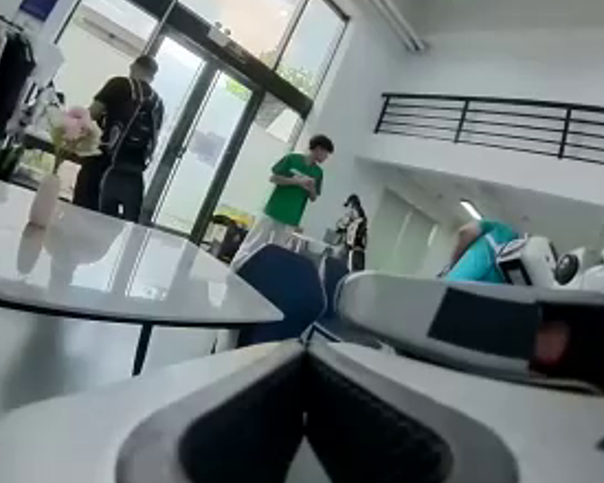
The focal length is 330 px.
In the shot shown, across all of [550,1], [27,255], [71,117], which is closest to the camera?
[27,255]

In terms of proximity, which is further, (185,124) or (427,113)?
(427,113)

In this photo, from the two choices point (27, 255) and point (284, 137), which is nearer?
point (27, 255)

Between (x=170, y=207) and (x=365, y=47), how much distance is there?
4.135 meters

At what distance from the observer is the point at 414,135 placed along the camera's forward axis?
17.018 ft

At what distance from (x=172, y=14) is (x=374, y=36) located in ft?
11.533

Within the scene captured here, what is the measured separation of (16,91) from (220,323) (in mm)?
3130

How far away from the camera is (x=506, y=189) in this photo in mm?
4557

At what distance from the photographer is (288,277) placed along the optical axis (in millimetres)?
1626

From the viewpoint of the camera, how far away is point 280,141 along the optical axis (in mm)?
4959

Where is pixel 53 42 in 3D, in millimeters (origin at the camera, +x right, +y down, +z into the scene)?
(-2537, -1895, 2489)

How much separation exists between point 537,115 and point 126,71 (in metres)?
5.491

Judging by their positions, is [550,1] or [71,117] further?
[550,1]

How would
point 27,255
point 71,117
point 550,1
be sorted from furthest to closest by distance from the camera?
point 550,1 > point 71,117 > point 27,255

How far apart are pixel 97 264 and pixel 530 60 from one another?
586.9cm

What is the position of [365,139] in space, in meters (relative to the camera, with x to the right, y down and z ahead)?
(1.148, -1.805, 5.666)

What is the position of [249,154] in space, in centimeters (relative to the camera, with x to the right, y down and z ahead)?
(-77.5, -125.4, 468.5)

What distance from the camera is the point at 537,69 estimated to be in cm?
393.4

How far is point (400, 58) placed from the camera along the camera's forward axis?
5571 millimetres

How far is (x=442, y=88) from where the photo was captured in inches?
193.33

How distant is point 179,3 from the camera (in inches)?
127.80

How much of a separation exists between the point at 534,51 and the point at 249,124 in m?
4.577

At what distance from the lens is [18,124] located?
90.30 inches
